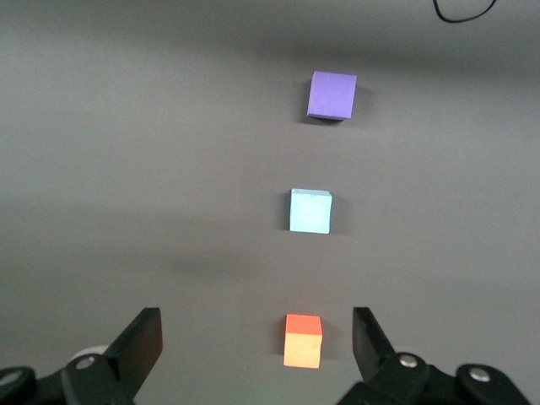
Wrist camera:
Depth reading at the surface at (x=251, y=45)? Approx. 51.7 centimeters.
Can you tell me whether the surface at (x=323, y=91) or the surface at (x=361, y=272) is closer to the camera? The surface at (x=323, y=91).
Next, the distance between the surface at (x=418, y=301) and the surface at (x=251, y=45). Approx. 52.3 centimeters.
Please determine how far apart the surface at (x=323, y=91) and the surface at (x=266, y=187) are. Approx. 18.2 centimeters.
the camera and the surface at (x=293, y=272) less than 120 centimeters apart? Yep.
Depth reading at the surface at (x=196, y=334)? Approx. 61.7 centimeters.
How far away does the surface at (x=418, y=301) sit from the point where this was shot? Approx. 57.9 centimeters.
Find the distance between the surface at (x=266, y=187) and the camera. Approx. 55.9 centimeters.
